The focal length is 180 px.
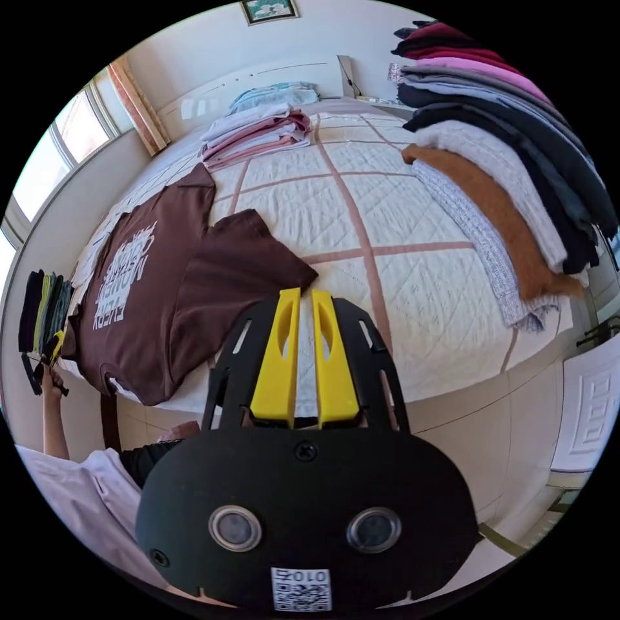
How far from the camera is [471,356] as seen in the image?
149 mm

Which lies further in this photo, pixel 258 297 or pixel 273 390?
pixel 258 297

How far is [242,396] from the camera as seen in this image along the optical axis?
0.06 metres

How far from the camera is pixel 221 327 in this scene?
0.626 feet

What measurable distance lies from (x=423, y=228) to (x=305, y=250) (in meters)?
0.16

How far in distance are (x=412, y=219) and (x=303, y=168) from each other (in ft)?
0.77

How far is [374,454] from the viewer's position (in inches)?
1.70

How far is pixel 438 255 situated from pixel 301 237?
0.17 meters

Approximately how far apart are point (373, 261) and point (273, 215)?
157 mm

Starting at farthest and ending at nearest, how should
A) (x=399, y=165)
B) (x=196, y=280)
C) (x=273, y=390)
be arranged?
(x=399, y=165), (x=196, y=280), (x=273, y=390)

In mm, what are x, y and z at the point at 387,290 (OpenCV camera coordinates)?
(80, -27, 175)

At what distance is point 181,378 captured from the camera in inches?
7.27

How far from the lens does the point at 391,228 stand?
0.20 metres

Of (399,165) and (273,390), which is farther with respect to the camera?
(399,165)

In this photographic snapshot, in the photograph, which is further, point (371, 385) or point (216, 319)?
point (216, 319)

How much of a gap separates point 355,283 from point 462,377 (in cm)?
16.7

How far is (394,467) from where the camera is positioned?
0.04 meters

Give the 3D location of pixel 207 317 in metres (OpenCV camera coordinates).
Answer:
(-0.123, 0.000, 0.196)

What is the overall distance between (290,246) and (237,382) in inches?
7.13

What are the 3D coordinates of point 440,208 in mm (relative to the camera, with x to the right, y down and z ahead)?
(208, -173, 212)

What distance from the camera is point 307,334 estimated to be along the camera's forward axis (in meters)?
0.18

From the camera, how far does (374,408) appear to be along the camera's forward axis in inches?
2.36

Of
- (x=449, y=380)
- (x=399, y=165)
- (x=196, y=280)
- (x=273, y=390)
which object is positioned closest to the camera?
(x=273, y=390)
